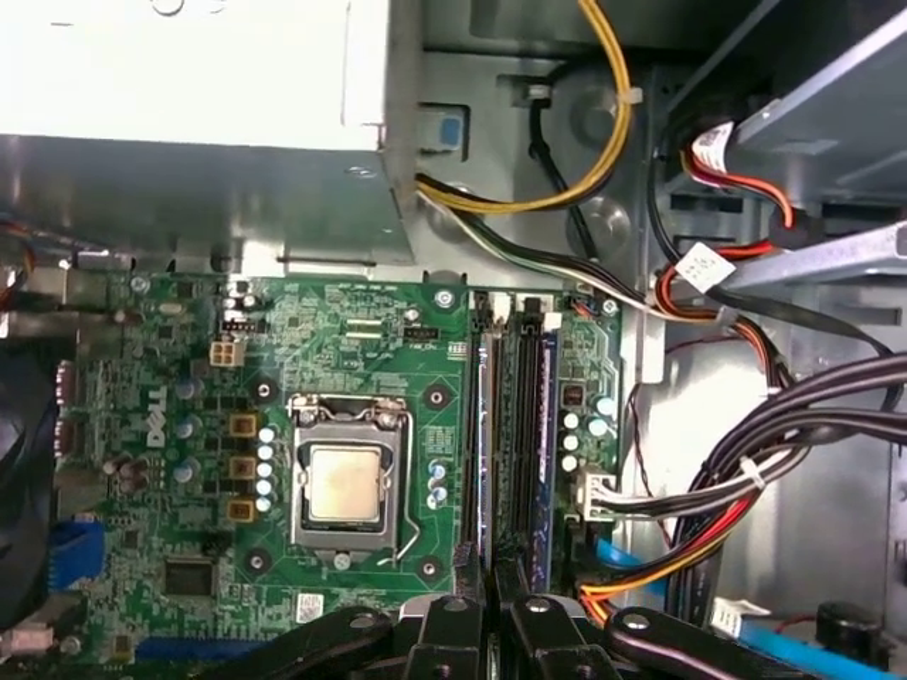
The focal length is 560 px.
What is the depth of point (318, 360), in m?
0.246
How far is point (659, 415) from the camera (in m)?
0.264
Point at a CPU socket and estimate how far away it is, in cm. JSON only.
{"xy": [355, 439], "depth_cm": 24.1}
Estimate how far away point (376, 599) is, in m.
0.246
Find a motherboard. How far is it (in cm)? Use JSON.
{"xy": [285, 449], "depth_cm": 24.4}
